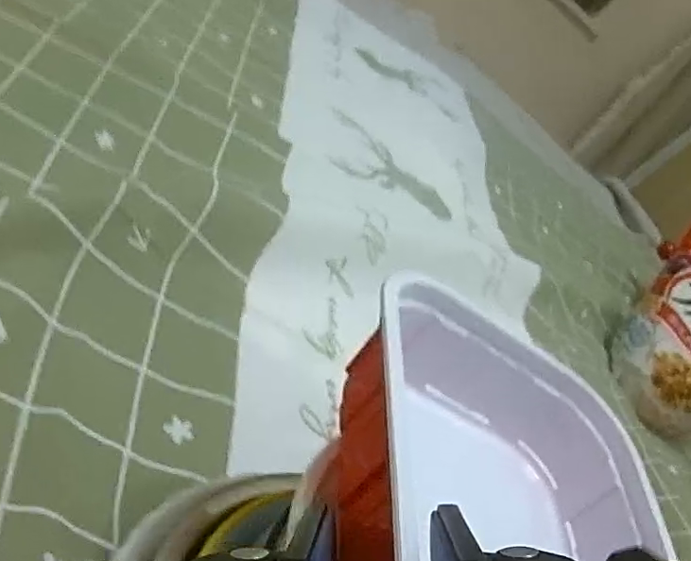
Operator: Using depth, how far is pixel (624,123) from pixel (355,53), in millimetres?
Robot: About 1553 millimetres
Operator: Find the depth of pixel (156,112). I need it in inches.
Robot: About 18.3 inches
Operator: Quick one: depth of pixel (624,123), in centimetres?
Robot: About 213.7 centimetres
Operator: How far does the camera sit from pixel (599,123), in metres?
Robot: About 2.185 metres
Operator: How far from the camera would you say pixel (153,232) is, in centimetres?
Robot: About 36.8 centimetres
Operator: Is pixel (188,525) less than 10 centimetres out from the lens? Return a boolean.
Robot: False
